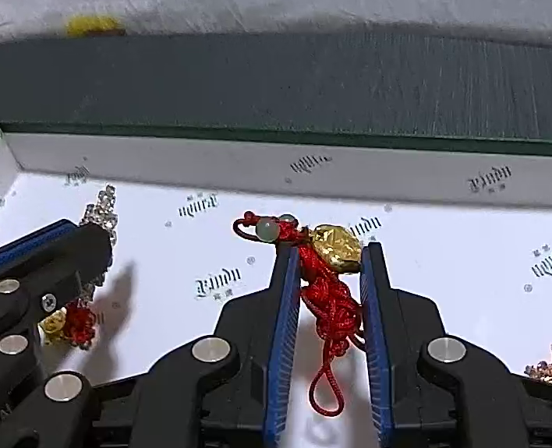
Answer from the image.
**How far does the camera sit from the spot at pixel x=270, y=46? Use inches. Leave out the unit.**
13

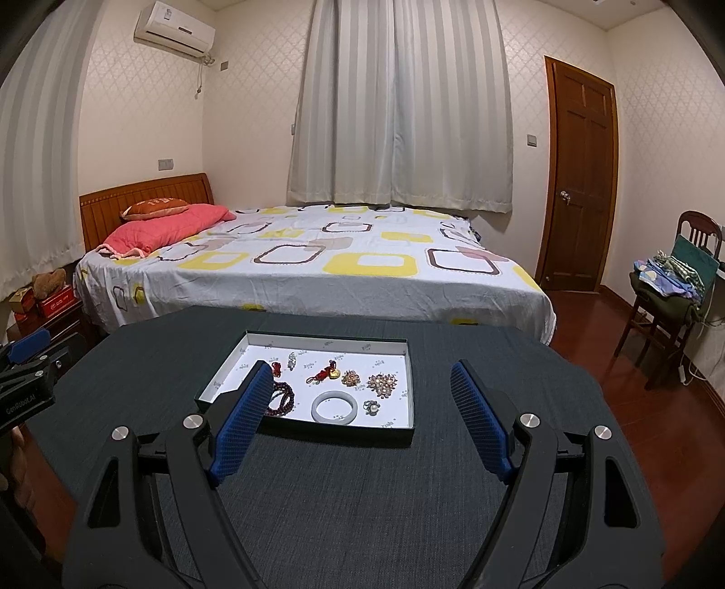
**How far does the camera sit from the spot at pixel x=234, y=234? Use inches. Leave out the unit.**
50

